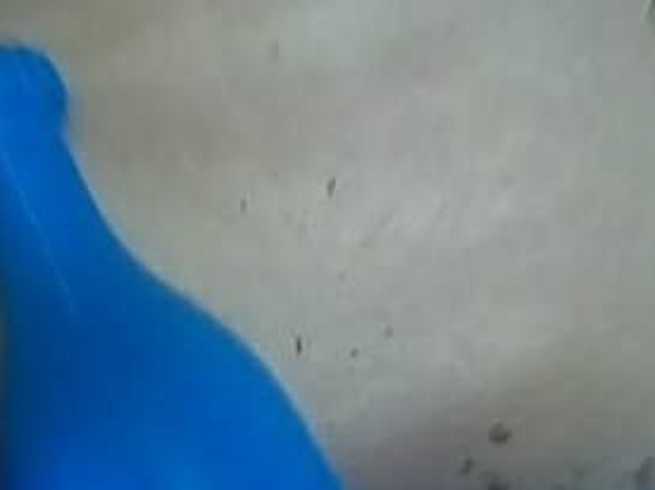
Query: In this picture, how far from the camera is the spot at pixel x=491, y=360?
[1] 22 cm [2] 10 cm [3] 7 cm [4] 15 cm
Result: 2
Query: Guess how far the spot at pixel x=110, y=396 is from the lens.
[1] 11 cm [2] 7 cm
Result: 2
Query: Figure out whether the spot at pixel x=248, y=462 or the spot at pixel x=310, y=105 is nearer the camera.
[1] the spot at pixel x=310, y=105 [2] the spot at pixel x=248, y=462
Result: 2
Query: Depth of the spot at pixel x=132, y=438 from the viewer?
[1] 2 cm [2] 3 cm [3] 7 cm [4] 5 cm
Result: 3
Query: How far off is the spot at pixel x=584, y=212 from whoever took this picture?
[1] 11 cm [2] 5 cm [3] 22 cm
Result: 1
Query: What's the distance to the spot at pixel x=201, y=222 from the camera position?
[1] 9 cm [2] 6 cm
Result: 1
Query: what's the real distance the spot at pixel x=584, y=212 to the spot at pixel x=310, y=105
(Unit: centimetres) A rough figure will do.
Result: 4 cm
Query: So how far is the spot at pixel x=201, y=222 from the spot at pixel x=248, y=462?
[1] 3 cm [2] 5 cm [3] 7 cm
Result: 1
